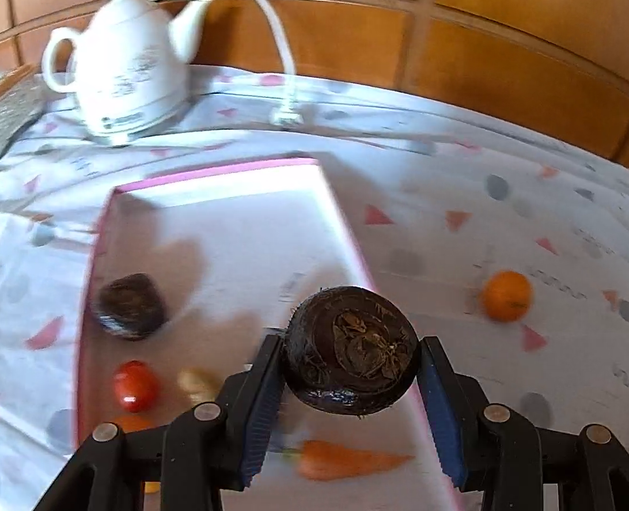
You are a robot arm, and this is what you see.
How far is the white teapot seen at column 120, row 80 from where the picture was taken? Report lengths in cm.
31.5 centimetres

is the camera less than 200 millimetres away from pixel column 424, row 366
yes

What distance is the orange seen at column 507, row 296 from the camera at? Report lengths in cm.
22.6 centimetres

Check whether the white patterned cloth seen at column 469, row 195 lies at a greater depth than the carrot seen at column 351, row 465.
yes

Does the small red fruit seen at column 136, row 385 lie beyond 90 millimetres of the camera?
yes

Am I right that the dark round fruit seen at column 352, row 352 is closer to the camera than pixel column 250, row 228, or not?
yes

